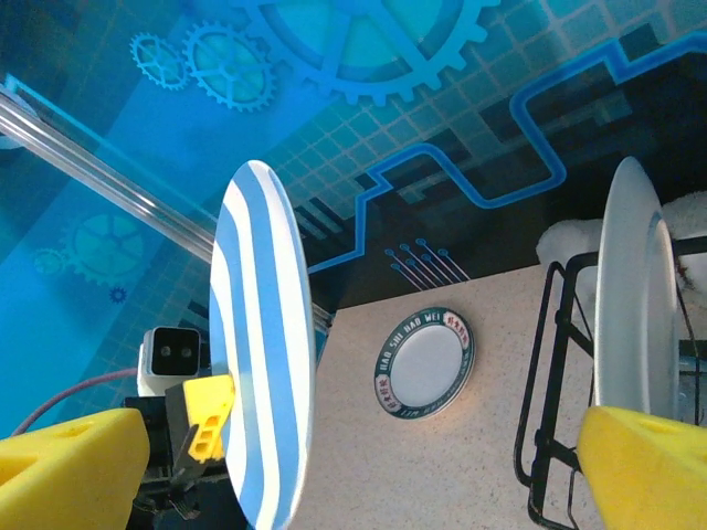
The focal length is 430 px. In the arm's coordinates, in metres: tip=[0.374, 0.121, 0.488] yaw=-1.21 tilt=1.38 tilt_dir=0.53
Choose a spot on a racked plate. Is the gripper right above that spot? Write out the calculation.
Racked plate: pixel (630, 287)
Spot straight below the gripper: below the picture
Gap right in the picture: about 0.059 m
Gap up in the picture: about 0.083 m
Picture right, in the arm's axes = (cos(yaw), sin(yaw)) = (cos(-1.21), sin(-1.21)) = (0.353, -0.936)
Picture up, in the arm's axes = (-sin(yaw), cos(yaw)) = (0.936, 0.353)
Move = gap right * picture right + gap up * picture up = 0.059 * (0.353, -0.936) + 0.083 * (0.936, 0.353) = (0.099, -0.026) m
New position = tip + move = (0.374, 0.121) + (0.099, -0.026) = (0.473, 0.095) m
Length of the move = sqrt(0.099^2 + (-0.026)^2) = 0.102 m
Lined up (within 0.02 m)? 0.102 >= 0.02, so no
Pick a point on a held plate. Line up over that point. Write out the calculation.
Held plate: pixel (265, 342)
Spot straight below the gripper: below the picture
Gap right in the picture: about -0.100 m
Gap up in the picture: about 0.102 m
Picture right, in the arm's axes = (cos(yaw), sin(yaw)) = (cos(-1.21), sin(-1.21)) = (0.353, -0.936)
Picture up, in the arm's axes = (-sin(yaw), cos(yaw)) = (0.936, 0.353)
Move = gap right * picture right + gap up * picture up = -0.100 * (0.353, -0.936) + 0.102 * (0.936, 0.353) = (0.060, 0.130) m
New position = tip + move = (0.374, 0.121) + (0.060, 0.130) = (0.434, 0.251) m
Length of the move = sqrt(0.060^2 + 0.130^2) = 0.143 m
Lined up to begin with (within 0.02 m)? 0.143 >= 0.02, so no
